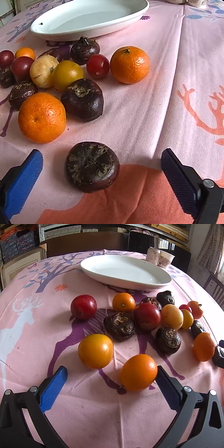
**How do the white oval plate @ (91, 15) and the pink tablecloth @ (192, 65) compare, which is closer to the camera?**
The pink tablecloth

**Can you estimate how far the white oval plate @ (91, 15) is from the point at (201, 79) in cm? No need to be exact. Write numbers in words.**
Twenty-eight centimetres

**How far back from the lens is the point at (67, 64) in cm? No need to be exact. Write numbers in words.**
Seventeen centimetres

**please estimate depth for the point at (155, 30)
Give it in cm. No need to be exact. Write numbers in words.**
Twenty-five centimetres

**Please identify which of the point at (131, 176) and the point at (201, 79) is nearest the camera.**
The point at (131, 176)

**Say the depth of the point at (29, 209). Give it in cm. No need to be exact. Write numbers in words.**
Eleven centimetres

**Depth reading at the pebbled mandarin @ (42, 116) in cm? No need to be exact. Write numbers in words.**
Twelve centimetres

